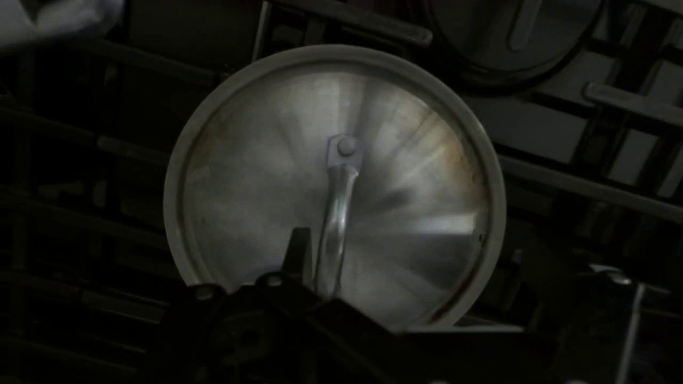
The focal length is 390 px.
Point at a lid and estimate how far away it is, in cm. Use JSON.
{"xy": [321, 92], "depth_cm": 20.7}
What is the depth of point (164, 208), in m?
0.222
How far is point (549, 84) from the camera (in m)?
0.241
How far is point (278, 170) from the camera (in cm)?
21.7
